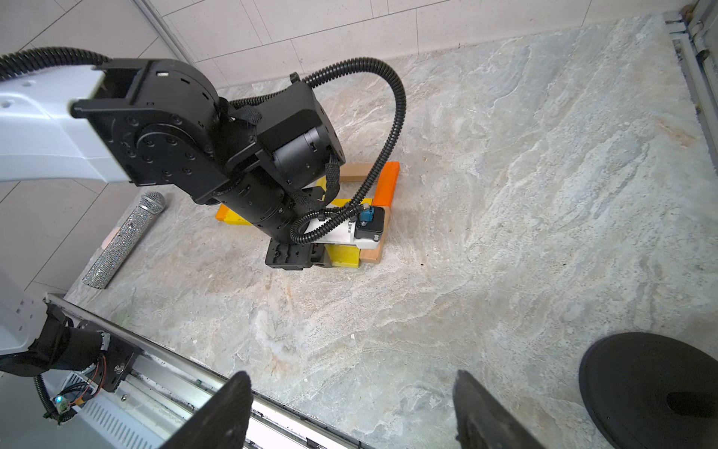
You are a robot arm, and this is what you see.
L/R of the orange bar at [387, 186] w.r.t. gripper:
right
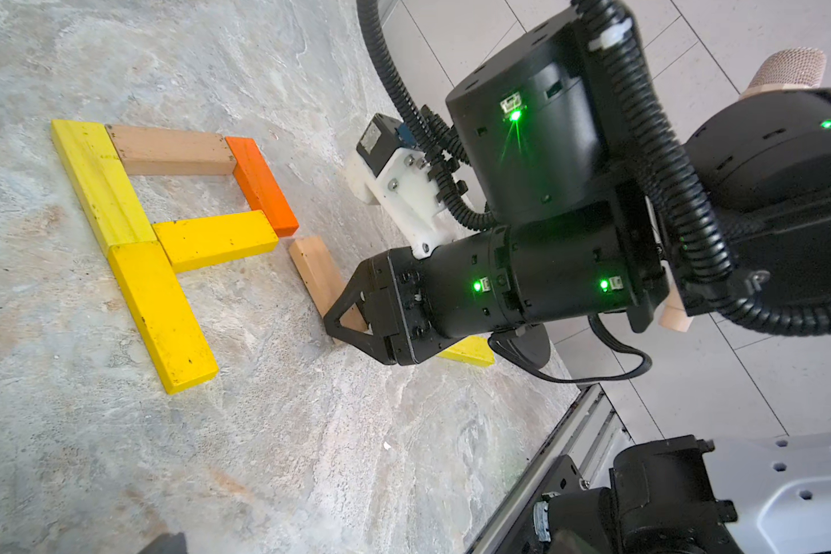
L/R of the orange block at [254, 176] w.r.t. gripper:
left
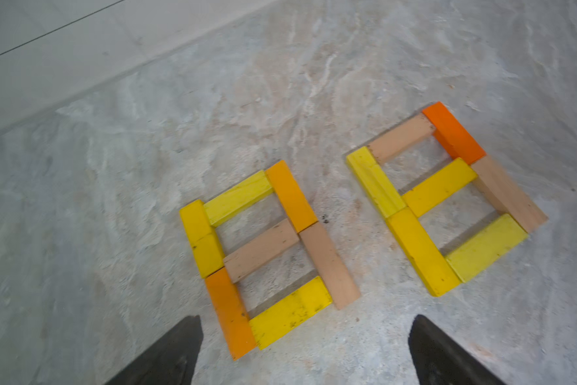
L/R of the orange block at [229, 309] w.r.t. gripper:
left
